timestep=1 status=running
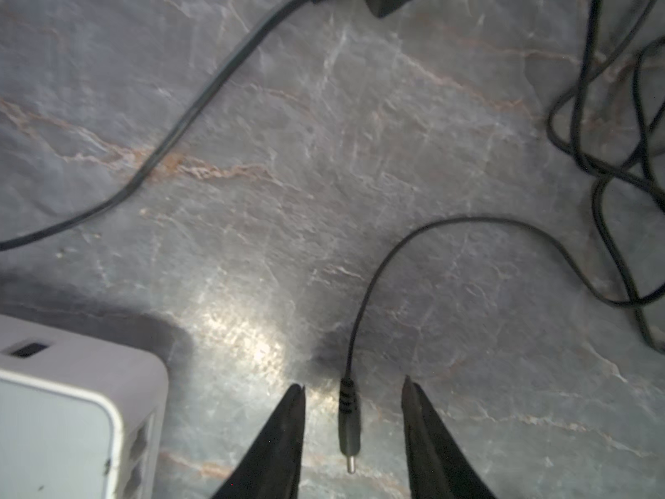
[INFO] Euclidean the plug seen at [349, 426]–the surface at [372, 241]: 6.6 centimeters.
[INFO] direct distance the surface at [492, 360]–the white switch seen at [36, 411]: 14.8 centimeters.
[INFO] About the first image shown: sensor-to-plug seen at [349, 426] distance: 10.7 centimeters.
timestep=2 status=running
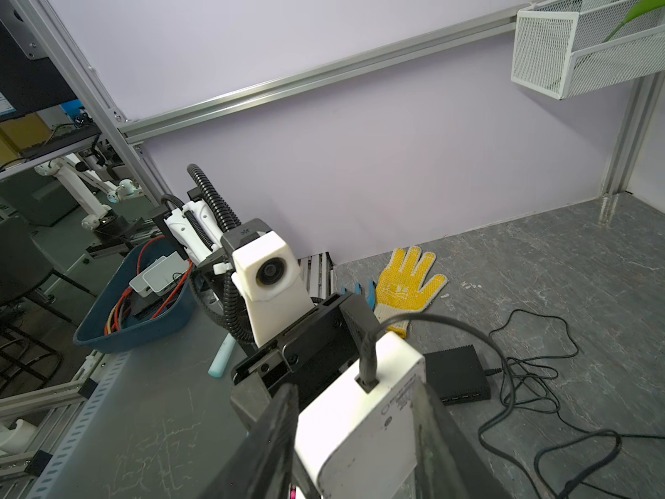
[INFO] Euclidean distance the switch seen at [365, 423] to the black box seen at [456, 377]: 33.1 centimeters.
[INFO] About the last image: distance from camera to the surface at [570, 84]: 37.7 centimeters.
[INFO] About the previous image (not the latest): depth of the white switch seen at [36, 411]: 9.3 centimeters.
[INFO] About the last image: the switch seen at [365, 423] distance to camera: 12.5 centimeters.
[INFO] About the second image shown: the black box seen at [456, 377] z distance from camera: 39.4 centimeters.
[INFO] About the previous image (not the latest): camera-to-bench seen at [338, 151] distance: 9.2 centimeters.
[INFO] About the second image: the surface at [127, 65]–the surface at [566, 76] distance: 71.1 centimeters.
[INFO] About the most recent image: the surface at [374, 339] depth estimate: 13.0 centimeters.
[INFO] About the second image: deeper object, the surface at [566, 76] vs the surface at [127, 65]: The surface at [127, 65].
